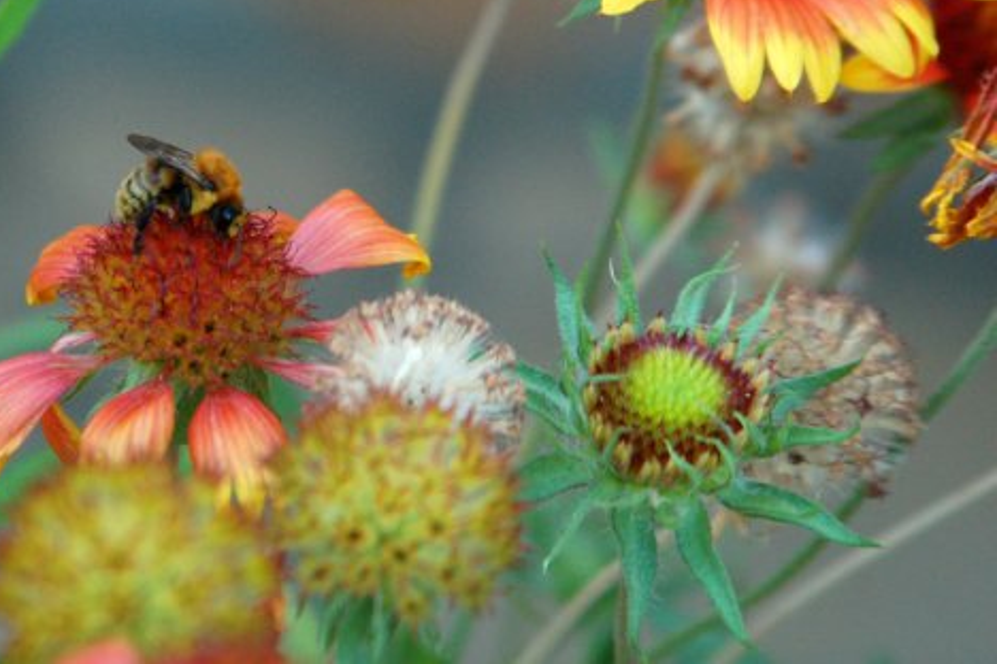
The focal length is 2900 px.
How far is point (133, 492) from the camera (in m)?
0.207
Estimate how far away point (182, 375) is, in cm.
26.0
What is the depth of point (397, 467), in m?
0.221
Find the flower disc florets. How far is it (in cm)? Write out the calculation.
Location: (395, 507)
Edge pixels: (273, 473), (518, 541)
Size in the image = √((518 − 273)² + (541 − 473)²) = 254 px
Actual size ≈ 1.9 cm
Depth = focal length × actual size / size in the image = 2900 × 1.9 / 254 = 21.7 cm
